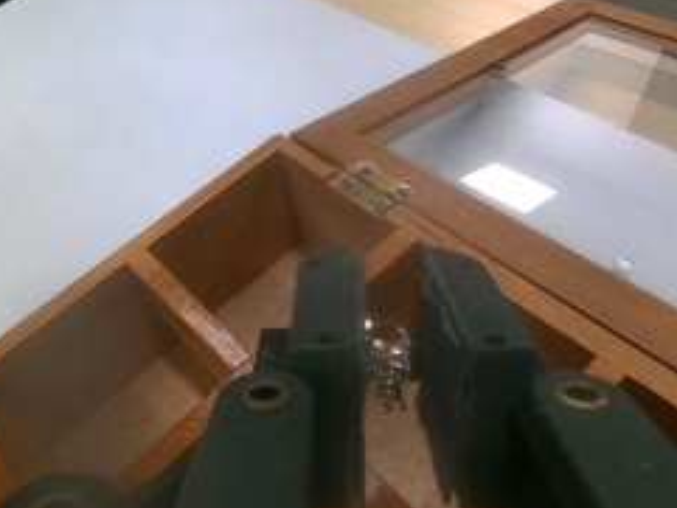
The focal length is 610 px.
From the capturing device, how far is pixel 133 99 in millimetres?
326

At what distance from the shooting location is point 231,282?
22.5 cm

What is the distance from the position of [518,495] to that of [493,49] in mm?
227

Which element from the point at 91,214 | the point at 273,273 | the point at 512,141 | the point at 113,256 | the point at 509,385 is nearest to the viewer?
the point at 509,385

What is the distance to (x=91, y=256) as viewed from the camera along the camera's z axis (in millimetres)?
259

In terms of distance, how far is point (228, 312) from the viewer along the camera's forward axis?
0.743ft

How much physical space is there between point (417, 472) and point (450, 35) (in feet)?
0.826

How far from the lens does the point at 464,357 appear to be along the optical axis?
7.6cm

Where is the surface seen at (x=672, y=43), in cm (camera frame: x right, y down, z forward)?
(14.6, -9.2, 26.9)

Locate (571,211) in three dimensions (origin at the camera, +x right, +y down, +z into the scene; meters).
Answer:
(0.086, -0.016, 0.228)

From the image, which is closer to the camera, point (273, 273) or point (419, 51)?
point (273, 273)

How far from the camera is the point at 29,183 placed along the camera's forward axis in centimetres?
29.7

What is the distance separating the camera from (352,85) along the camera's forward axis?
0.978 ft

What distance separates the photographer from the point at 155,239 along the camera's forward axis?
189 millimetres

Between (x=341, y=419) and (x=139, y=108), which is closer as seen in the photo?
(x=341, y=419)

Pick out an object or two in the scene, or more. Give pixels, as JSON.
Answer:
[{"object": "small silver trinket", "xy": [389, 371]}]

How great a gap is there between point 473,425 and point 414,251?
0.101 meters

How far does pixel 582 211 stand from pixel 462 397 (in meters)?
0.171
